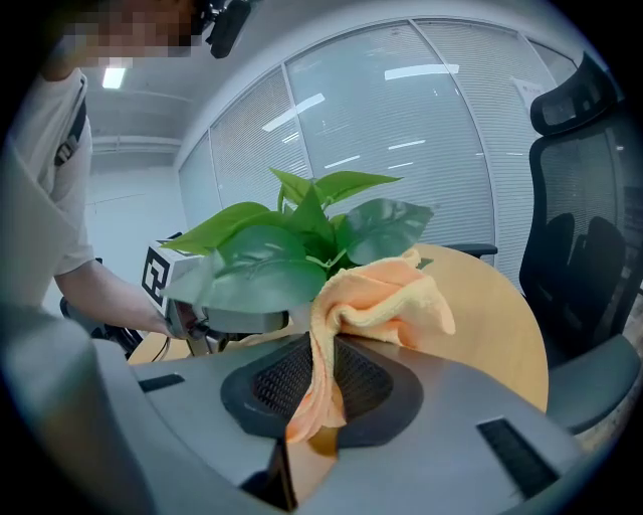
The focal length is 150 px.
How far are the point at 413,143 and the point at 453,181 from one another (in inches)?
12.72

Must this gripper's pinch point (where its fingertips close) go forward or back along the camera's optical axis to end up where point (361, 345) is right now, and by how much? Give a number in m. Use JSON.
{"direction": "back", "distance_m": 0.024}

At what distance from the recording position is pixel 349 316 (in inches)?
3.84

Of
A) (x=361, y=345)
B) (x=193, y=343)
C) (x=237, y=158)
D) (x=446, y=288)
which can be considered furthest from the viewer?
(x=237, y=158)

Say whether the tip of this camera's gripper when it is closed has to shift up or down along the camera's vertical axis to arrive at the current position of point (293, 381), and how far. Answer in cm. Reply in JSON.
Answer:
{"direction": "down", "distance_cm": 2.1}

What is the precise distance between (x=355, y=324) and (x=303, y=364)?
0.043m

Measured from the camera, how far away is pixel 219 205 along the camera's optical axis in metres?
1.453

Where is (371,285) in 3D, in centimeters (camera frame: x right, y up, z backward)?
(3.3, -1.9, -10.0)

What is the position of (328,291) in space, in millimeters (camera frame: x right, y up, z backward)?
(3, -23, -101)

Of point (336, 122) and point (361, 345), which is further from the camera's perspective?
point (336, 122)

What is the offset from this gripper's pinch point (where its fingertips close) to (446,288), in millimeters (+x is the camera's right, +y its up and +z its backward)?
(250, -9, -141)

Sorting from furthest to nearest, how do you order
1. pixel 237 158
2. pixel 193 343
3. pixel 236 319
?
pixel 237 158 > pixel 193 343 > pixel 236 319

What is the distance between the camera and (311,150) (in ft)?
3.039

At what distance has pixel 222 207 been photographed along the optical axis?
1.437 m

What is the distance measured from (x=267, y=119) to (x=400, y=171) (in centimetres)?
113.5

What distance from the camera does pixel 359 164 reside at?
2.783ft

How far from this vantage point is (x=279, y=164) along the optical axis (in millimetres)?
1046

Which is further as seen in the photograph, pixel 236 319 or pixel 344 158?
pixel 344 158

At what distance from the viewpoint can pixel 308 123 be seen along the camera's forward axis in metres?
0.870

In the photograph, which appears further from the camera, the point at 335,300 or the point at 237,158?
the point at 237,158

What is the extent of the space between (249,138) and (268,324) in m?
1.597

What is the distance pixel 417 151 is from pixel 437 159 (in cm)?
12.7

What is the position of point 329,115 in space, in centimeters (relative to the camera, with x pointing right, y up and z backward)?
(4.1, 95.6, -80.7)

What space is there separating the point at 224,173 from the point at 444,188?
1892 mm

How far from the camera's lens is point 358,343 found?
85mm

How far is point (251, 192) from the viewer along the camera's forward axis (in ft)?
4.012

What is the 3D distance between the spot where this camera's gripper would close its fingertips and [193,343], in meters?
0.167
